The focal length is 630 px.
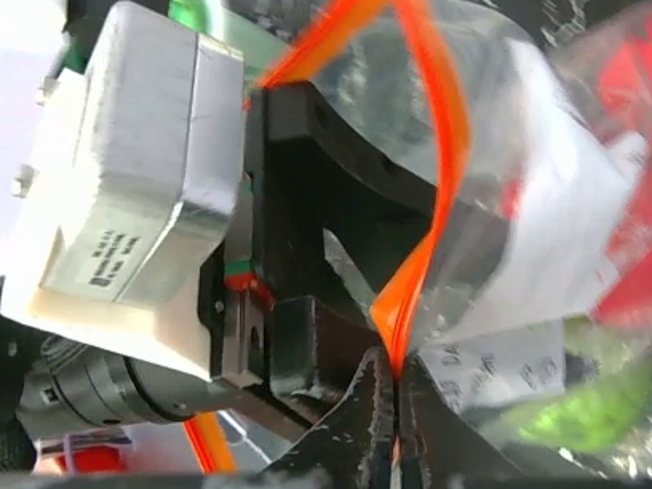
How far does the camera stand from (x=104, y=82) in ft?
0.355

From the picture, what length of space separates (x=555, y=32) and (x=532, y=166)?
22.9 centimetres

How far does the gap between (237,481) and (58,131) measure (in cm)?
9.9

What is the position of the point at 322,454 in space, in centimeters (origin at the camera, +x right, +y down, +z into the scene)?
(0.0, 2.8, 8.3)

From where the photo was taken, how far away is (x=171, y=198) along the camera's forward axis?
4.36 inches

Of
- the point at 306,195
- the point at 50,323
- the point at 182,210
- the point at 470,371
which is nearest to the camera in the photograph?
the point at 182,210

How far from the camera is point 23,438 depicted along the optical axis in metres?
0.193

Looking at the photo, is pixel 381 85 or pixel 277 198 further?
pixel 381 85

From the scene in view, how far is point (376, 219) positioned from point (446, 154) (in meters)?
0.046

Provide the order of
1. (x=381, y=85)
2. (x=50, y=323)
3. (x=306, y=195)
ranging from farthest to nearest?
(x=381, y=85)
(x=306, y=195)
(x=50, y=323)

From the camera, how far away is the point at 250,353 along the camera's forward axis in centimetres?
14.8

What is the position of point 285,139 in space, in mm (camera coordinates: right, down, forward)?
(-10, -27, 169)

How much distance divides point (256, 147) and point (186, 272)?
0.162 ft

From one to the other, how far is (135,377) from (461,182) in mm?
108

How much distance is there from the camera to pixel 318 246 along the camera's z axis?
0.619ft

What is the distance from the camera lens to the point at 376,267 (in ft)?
0.701

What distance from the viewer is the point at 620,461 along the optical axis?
0.313 m

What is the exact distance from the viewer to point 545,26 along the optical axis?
0.348 meters

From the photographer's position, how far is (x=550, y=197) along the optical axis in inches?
5.97

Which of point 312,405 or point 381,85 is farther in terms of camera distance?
point 381,85

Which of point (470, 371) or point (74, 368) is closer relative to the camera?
point (470, 371)

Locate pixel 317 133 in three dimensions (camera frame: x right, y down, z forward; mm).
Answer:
(-2, -30, 171)

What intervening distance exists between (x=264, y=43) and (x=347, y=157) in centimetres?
33.5
